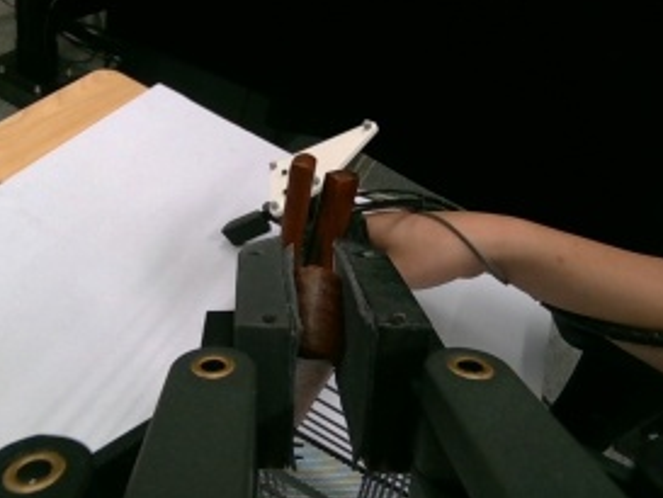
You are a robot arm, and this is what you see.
- lens-to-point (x=76, y=375) distance: 13.6 inches
- point (x=129, y=399) camera range: 13.8 inches
- point (x=159, y=229) distance from viewpoint: 18.1 inches
- point (x=355, y=409) compared to point (x=423, y=275), nearer: Point (x=355, y=409)
- camera depth of point (x=455, y=302): 21.1 inches
- point (x=188, y=134) observed depth: 22.0 inches
- point (x=423, y=275)–point (x=188, y=134) distance: 12.1 inches
